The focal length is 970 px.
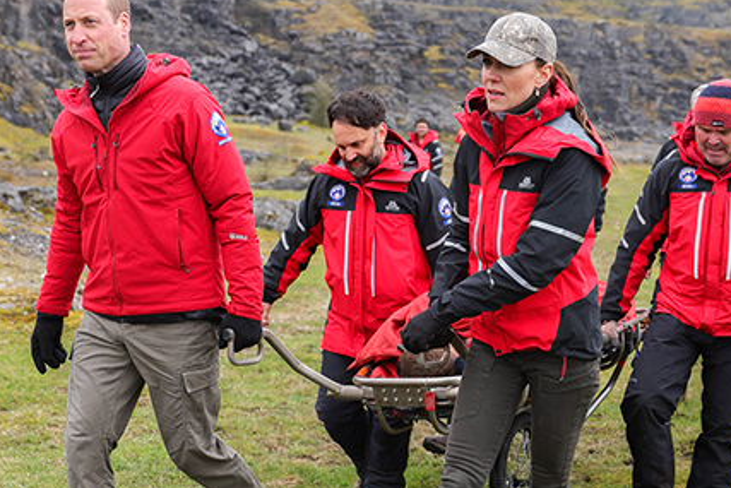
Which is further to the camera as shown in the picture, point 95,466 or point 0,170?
point 0,170

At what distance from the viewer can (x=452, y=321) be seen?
3650 mm

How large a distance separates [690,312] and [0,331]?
8552 millimetres

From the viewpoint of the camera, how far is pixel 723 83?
5162mm

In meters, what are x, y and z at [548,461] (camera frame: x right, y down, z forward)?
(0.77, 0.91, 4.00)

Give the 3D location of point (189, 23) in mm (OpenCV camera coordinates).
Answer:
(-14375, -17938, 81327)

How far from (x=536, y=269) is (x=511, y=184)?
0.41m

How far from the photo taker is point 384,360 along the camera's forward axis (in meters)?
5.11

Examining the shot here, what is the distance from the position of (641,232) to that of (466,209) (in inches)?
71.9

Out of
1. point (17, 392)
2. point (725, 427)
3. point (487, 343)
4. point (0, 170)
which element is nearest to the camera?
point (487, 343)

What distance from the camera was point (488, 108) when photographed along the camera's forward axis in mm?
3888

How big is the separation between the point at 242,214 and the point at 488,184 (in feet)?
3.48

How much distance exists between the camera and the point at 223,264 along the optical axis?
4256mm

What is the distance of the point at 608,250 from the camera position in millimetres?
22238

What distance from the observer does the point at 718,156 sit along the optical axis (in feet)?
17.0

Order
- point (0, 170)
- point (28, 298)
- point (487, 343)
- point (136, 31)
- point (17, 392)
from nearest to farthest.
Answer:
1. point (487, 343)
2. point (17, 392)
3. point (28, 298)
4. point (0, 170)
5. point (136, 31)

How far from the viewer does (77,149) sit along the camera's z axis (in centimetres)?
417

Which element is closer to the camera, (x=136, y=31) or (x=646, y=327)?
(x=646, y=327)

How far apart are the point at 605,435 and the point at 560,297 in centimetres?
428

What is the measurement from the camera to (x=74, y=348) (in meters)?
4.37

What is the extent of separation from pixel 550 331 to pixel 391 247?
178 centimetres

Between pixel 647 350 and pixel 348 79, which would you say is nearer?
pixel 647 350

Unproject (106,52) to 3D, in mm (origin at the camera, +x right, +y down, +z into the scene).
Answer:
(-1053, -777, 4057)
